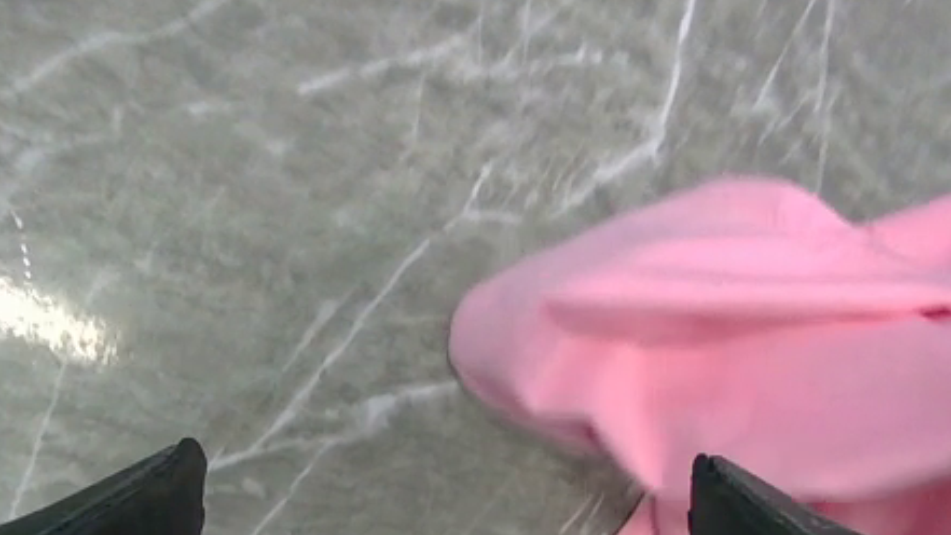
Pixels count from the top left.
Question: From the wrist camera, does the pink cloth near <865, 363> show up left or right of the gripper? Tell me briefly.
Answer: Pretty sure it's right.

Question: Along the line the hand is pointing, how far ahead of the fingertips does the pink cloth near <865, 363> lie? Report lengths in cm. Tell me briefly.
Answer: 10.7 centimeters or so.

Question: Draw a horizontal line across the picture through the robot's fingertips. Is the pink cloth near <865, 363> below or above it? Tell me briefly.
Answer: In the picture, the pink cloth near <865, 363> is above the robot's fingertips.

